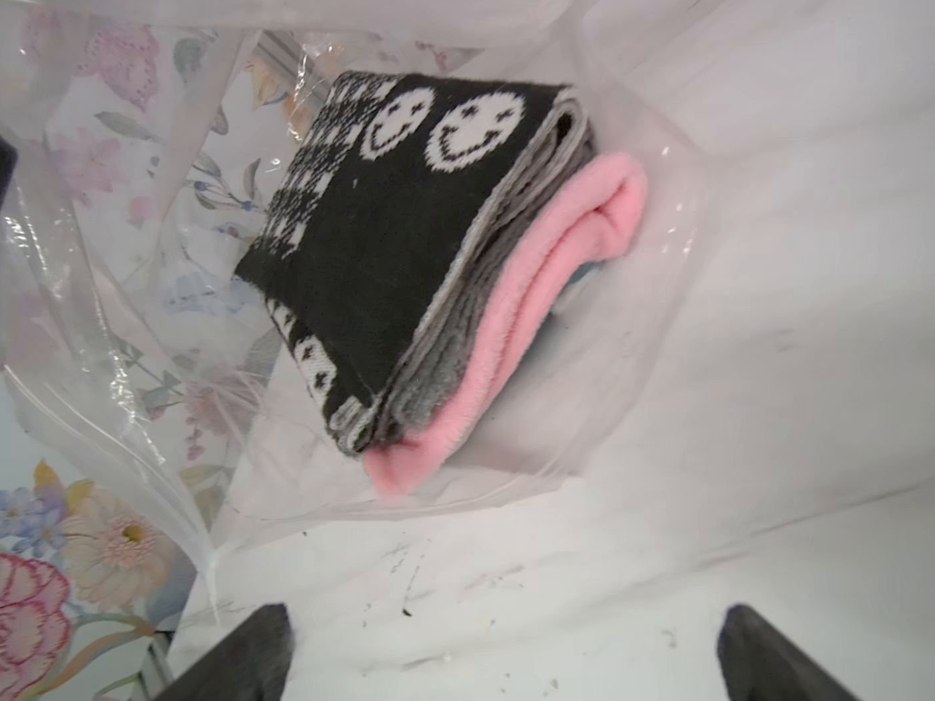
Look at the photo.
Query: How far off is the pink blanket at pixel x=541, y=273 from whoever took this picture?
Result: 9.9 in.
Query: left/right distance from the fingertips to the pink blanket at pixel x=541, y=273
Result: 0.8 in right.
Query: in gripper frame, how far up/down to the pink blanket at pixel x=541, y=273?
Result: 1.0 in up.
